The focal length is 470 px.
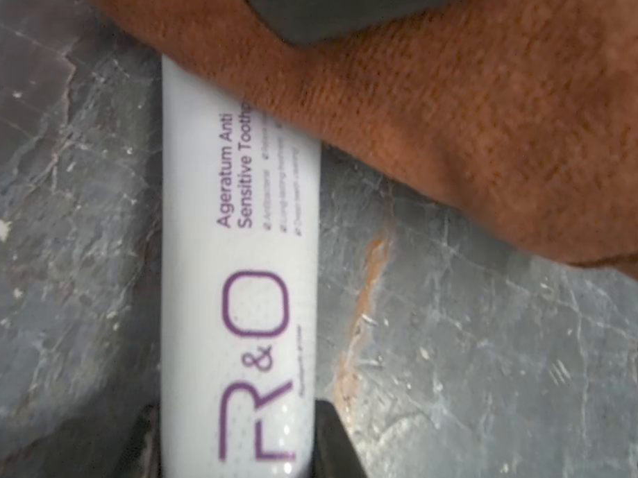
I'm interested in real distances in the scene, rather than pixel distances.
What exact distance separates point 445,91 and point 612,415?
0.355 ft

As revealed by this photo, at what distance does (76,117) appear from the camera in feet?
0.339

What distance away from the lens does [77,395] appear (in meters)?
0.092

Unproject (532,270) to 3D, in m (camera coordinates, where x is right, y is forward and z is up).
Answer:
(0.058, 0.149, -0.007)

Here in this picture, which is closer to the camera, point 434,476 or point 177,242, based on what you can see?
point 177,242

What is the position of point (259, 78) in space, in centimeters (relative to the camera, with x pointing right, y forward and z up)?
(-1.1, 8.5, 2.9)

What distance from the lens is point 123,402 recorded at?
96mm

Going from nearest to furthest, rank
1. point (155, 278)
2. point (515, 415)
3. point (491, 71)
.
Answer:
point (491, 71) < point (155, 278) < point (515, 415)

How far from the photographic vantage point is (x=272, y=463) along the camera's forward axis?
78 mm

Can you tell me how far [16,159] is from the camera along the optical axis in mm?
96

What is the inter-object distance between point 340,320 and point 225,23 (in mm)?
72

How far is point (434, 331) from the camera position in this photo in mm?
131

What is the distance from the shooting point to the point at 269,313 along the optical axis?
0.083 metres

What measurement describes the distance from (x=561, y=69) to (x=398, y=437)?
0.269ft

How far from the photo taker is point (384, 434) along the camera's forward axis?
118 mm

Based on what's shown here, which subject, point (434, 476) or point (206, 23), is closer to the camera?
point (206, 23)

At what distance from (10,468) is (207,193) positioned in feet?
0.204

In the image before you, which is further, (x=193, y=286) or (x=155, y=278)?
(x=155, y=278)

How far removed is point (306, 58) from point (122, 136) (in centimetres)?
5.3

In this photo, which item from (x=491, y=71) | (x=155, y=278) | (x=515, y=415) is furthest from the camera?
(x=515, y=415)

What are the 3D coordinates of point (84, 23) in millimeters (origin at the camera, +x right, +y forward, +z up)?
(-62, 109, 53)

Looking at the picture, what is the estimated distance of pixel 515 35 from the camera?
75 millimetres

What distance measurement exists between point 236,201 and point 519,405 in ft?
0.304
